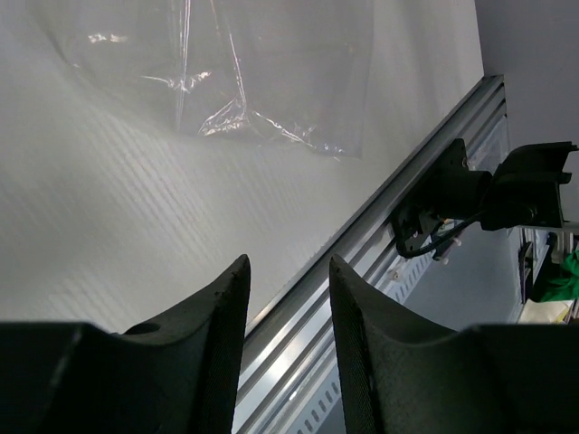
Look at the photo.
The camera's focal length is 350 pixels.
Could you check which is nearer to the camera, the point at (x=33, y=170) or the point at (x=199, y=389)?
The point at (x=199, y=389).

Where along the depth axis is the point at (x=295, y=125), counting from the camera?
11.5 inches.

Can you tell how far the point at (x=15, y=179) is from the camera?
6.6 inches.

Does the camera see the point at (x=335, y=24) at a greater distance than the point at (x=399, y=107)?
Nope.

